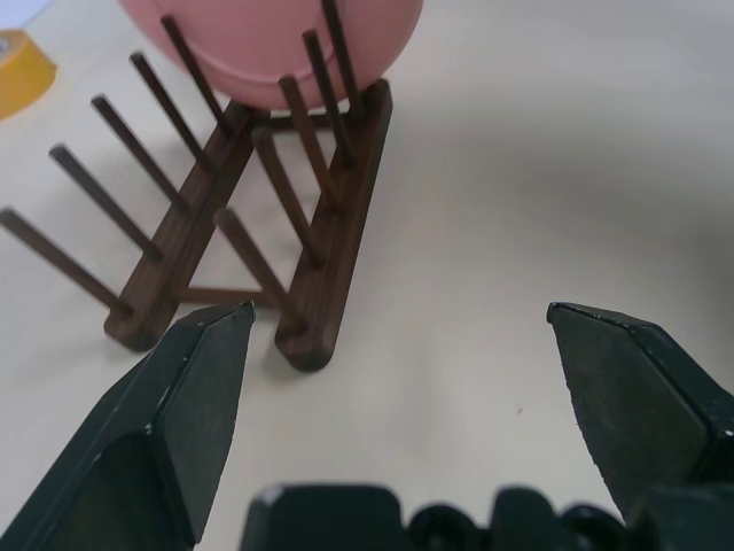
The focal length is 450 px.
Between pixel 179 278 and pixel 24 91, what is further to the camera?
pixel 24 91

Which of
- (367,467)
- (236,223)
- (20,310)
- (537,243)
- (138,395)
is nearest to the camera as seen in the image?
(138,395)

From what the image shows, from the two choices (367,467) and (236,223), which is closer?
(236,223)

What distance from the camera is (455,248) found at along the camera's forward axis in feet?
0.716

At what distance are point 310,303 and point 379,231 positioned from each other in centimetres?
5.9

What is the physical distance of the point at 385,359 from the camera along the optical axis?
192 mm

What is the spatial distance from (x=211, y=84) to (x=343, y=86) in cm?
8.2

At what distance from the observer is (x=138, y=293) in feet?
0.713

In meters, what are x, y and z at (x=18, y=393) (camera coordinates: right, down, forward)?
(-0.171, 0.056, 0.220)

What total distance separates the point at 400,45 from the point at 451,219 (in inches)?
4.07

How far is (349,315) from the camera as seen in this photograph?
0.684 ft

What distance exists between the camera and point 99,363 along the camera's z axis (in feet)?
0.723

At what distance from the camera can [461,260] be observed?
0.214m

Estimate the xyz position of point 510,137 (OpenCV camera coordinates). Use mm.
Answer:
(80, -79, 254)

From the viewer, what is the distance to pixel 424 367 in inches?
7.34

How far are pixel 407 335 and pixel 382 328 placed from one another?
0.039 ft

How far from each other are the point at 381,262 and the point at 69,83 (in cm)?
37.9

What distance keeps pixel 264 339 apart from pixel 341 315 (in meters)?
0.037

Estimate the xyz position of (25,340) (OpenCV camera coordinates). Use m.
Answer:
(-0.183, 0.033, 0.239)

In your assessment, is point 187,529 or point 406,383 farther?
point 406,383

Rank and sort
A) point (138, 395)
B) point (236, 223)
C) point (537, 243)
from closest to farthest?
point (138, 395) < point (236, 223) < point (537, 243)

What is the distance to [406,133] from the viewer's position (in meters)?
0.275

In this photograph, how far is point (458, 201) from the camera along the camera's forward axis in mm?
235
